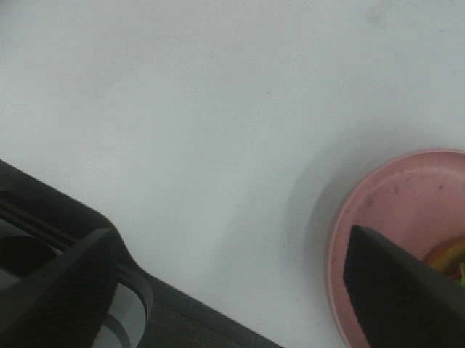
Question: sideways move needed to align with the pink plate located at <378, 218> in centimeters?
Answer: 12.6 cm to the right, more or less.

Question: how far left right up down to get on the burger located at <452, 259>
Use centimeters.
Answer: The move is 18.5 cm to the right and 11.4 cm down.

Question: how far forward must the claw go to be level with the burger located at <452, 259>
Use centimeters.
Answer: Looks like 14.8 cm.

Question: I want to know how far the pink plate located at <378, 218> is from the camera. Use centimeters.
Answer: Depth: 30.8 cm.

